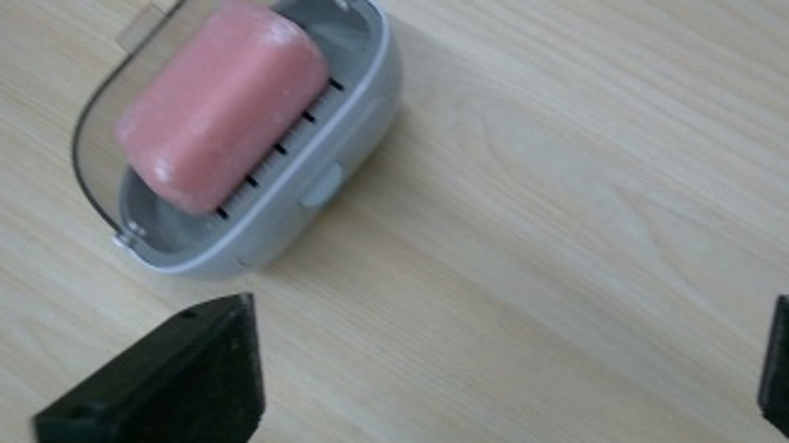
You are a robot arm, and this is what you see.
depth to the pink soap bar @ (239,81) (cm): 18.7
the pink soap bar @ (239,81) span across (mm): 50
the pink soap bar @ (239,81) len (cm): 7.7
